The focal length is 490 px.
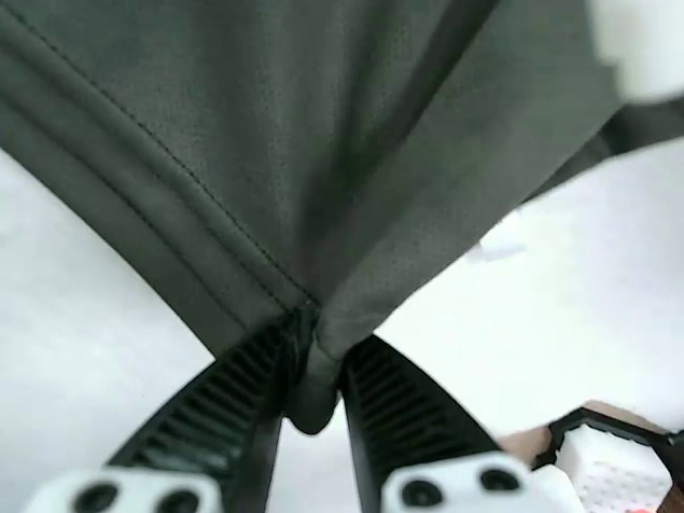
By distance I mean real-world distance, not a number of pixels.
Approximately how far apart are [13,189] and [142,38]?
0.06m

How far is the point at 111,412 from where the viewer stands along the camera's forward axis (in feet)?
0.61

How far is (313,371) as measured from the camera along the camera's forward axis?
0.382ft

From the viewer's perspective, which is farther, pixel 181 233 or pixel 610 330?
pixel 610 330

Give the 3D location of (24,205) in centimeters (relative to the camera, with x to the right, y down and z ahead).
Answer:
(-9.1, -1.5, 14.0)

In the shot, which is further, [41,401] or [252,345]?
[41,401]

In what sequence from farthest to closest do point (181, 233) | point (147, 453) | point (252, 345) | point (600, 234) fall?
1. point (600, 234)
2. point (181, 233)
3. point (252, 345)
4. point (147, 453)

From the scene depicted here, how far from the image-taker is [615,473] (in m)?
0.21

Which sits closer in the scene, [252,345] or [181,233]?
[252,345]

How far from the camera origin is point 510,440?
0.732 ft

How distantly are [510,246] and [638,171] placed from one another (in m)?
0.04

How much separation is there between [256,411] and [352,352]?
0.097 feet

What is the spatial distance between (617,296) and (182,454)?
164mm

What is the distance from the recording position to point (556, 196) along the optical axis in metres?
0.16

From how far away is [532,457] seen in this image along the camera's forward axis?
23.4 cm

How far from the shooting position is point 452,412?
0.09m

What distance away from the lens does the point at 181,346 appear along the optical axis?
0.17 metres

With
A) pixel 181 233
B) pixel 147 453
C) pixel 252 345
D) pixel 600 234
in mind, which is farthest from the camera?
pixel 600 234

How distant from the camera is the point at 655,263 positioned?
17.5 cm

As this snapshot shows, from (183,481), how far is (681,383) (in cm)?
22.2

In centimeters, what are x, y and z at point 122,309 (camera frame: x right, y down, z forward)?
(-7.3, 1.8, 16.2)

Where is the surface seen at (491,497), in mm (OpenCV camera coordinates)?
(22, 35, 72)

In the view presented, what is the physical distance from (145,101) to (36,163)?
0.115ft
